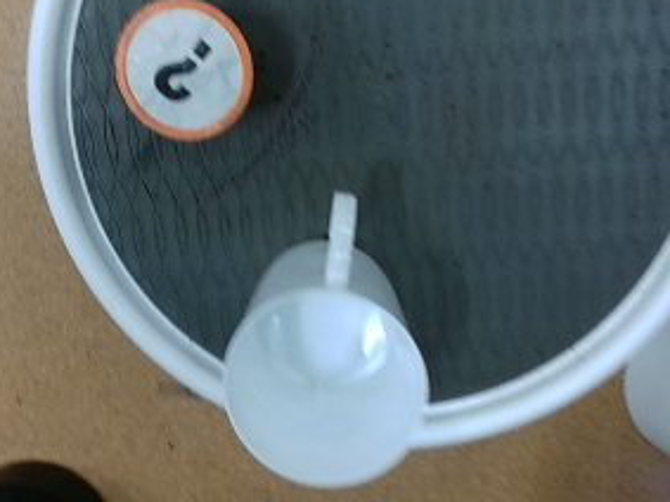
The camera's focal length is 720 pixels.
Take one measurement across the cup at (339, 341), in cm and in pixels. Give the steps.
Actual size ~ 6.8 cm
Edges: (226, 390), (400, 316)
Apparent size = sqrt((400 - 226)**2 + (390 - 316)**2) = 189 px
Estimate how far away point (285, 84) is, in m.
0.315
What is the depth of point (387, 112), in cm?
31.5
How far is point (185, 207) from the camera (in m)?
0.329
